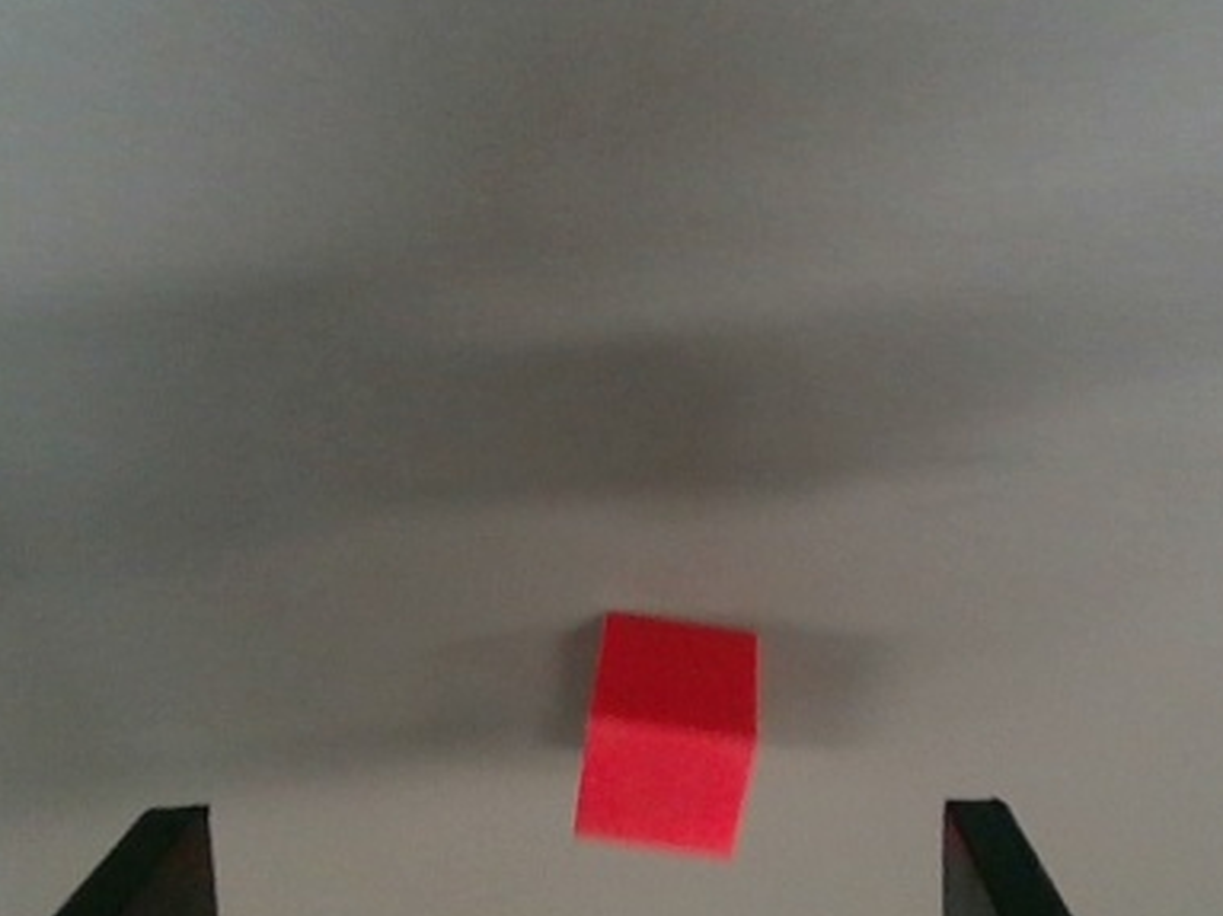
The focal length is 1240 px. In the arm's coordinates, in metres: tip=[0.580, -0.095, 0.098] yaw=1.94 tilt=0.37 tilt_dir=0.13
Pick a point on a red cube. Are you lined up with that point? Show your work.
Red cube: pixel (672, 732)
Going straight down, the gripper lands at: (651, 422)
Error right in the image ≈ 0.006 m
Error up in the image ≈ -0.058 m
Image right, in the arm's axes = (cos(yaw), sin(yaw)) = (cos(1.94), sin(1.94)) = (-0.361, 0.933)
Image up, in the arm's axes = (-sin(yaw), cos(yaw)) = (-0.933, -0.361)
Move = error right × image right + error up × image up = 0.006 × (-0.361, 0.933) + (-0.058) × (-0.933, -0.361) = (0.052, 0.027) m
Goal = tip + move = (0.580, -0.095) + (0.052, 0.027) = (0.632, -0.068) m
Length of the move = √(0.052² + 0.027²) = 0.059 m
Lined up (within 0.02 m)? 0.059 ≥ 0.02, so no
